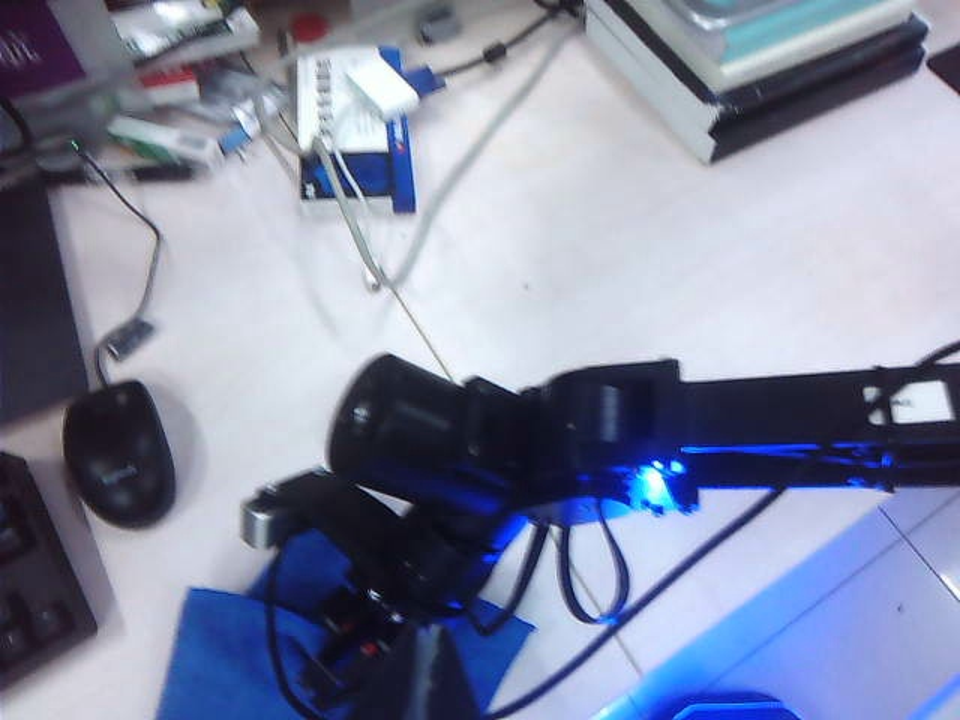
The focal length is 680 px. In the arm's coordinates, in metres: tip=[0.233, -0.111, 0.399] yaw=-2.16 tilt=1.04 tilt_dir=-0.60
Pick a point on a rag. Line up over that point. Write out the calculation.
Rag: at (225, 659)
Where the gripper would land: below the image
Offset right in the image: about -0.145 m
Offset up in the image: about 0.038 m
Image right, in the arm's axes = (cos(yaw), sin(yaw)) = (cos(-2.16), sin(-2.16)) = (-0.556, -0.831)
Image up, in the arm's axes = (-sin(yaw), cos(yaw)) = (0.831, -0.556)
Move = offset right * image right + offset up * image up = -0.145 * (-0.556, -0.831) + 0.038 * (0.831, -0.556) = (0.112, 0.099) m
Target = tip + move = (0.233, -0.111) + (0.112, 0.099) = (0.345, -0.012) m
Distance to move = sqrt(0.112^2 + 0.099^2) = 0.149 m
Lined up to begin with (within 0.02 m)? 0.149 >= 0.02, so no
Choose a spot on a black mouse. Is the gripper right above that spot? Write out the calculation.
Black mouse: at (116, 452)
Where the gripper would land: below the image
Offset right in the image: about -0.236 m
Offset up in the image: about 0.161 m
Image right, in the arm's axes = (cos(yaw), sin(yaw)) = (cos(-2.16), sin(-2.16)) = (-0.556, -0.831)
Image up, in the arm's axes = (-sin(yaw), cos(yaw)) = (0.831, -0.556)
Move = offset right * image right + offset up * image up = -0.236 * (-0.556, -0.831) + 0.161 * (0.831, -0.556) = (0.265, 0.107) m
Target = tip + move = (0.233, -0.111) + (0.265, 0.107) = (0.498, -0.004) m
Distance to move = sqrt(0.265^2 + 0.107^2) = 0.286 m
Lined up (within 0.02 m)? 0.286 >= 0.02, so no
